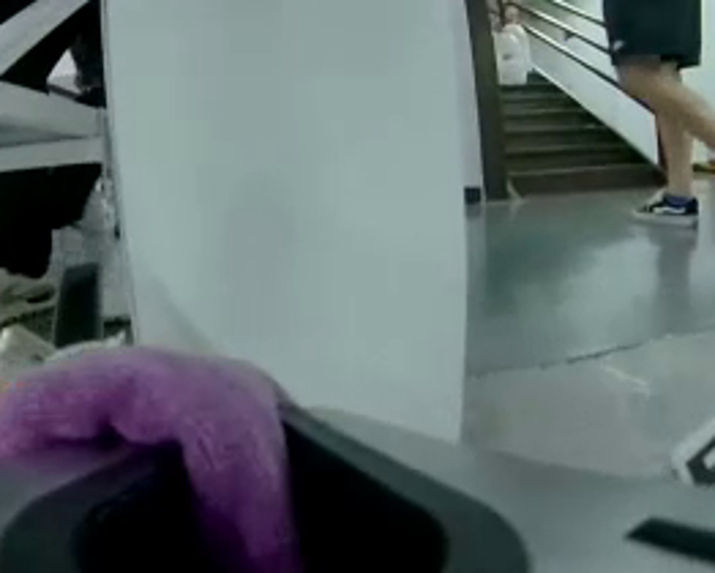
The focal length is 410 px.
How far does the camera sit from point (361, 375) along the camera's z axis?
0.273 meters

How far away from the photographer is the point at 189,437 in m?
0.075

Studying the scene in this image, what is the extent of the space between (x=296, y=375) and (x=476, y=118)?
7.538 feet

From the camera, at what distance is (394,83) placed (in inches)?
8.88

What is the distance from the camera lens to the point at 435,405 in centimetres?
28.5

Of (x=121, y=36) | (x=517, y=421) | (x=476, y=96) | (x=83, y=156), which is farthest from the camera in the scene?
(x=476, y=96)

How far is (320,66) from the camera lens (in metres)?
0.217

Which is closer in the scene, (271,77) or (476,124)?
(271,77)

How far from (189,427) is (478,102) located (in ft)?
8.222

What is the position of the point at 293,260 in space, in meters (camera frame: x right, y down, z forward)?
(-0.038, -0.015, 0.247)

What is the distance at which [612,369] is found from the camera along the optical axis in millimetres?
490

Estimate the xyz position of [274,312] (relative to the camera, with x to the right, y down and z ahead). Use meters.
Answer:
(-0.051, 0.017, 0.254)

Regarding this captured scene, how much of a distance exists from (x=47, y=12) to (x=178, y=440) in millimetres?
272

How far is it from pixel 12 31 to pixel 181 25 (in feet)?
0.334

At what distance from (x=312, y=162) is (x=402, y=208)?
0.198 feet

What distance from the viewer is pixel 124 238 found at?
0.764 ft

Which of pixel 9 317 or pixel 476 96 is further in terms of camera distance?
pixel 476 96

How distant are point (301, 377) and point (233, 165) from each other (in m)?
0.142

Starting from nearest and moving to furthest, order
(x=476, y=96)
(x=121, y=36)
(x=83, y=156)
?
(x=121, y=36) < (x=83, y=156) < (x=476, y=96)

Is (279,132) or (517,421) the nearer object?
(279,132)

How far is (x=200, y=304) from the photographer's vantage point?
0.813 feet

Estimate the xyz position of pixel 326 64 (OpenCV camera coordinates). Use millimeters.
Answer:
(-14, -128, 217)

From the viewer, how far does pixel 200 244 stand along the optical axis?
23.8 cm
